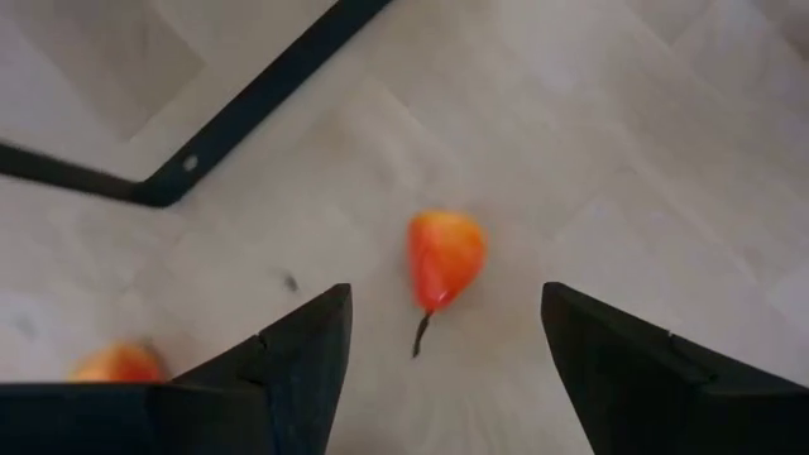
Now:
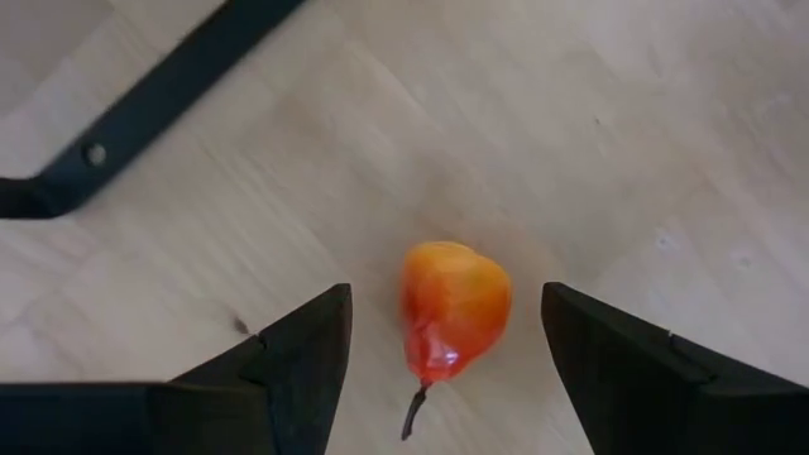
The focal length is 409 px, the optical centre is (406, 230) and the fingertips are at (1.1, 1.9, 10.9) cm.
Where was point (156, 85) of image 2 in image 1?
[233, 113]
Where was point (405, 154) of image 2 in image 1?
[409, 155]
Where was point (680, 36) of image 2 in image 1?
[598, 63]
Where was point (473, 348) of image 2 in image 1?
[461, 283]
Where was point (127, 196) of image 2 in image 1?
[211, 192]
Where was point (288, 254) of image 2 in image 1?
[328, 229]
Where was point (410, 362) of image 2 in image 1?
[417, 297]
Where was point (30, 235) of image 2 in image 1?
[142, 223]
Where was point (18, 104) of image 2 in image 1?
[137, 131]
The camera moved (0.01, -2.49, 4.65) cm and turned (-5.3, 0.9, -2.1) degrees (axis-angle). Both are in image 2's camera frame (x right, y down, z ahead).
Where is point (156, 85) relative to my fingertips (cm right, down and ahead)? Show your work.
In image 1: (233, 113)
Lens distortion: small
Without the rotation = (233, 113) rotated by (5.3, -0.9, 2.1) degrees = (225, 63)
Disparity in x = 225 - 156 = 69 px
Pixels from centre = 225 - 406 = -181 px
Depth = (focal length * move right - pixels from centre * move ahead) / disparity = (409 * 0.01 - (-181) * 4.65) / 69 = (4.09 - (-841.65)) / 69 = 845.74 / 69 = 12.3 cm
Right of the camera = (x - centre x) * depth / focal length = (156 - 406) * 12.3 / 409 = -7.5 cm
Down from the camera = (y - centre y) * depth / focal length = (85 - 230) * 12.3 / 409 = -4.4 cm
From the fingertips = (right, down, depth) - fingertips = (-7.5, -4.4, 12.3) - (1.1, 1.9, 10.9) = (-8.6, -6.3, 1.4) cm
Would the fingertips close on that exact spot? no
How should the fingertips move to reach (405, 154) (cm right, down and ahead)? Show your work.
In image 1: (409, 155)
Lens distortion: small
Without the rotation = (409, 155) rotated by (5.3, -0.9, 2.1) degrees = (406, 115)
Disparity in y = 115 - 154 = -39 px
Pixels from centre = 115 - 230 = -115 px
Depth = (focal length * move down - pixels from centre * move ahead) / disparity = (409 * (-2.49) - (-115) * 4.65) / (-39) = (-1018.41 - (-534.75)) / (-39) = -483.66 / (-39) = 12.4 cm
Right of the camera = (x - centre x) * depth / focal length = (405 - 406) * 12.4 / 409 = 0.0 cm
Down from the camera = (y - centre y) * depth / focal length = (154 - 230) * 12.4 / 409 = -2.3 cm
From the fingertips = (right, down, depth) - fingertips = (0.0, -2.3, 12.4) - (1.1, 1.9, 10.9) = (-1.1, -4.2, 1.5) cm
Would the fingertips close on that exact spot? no
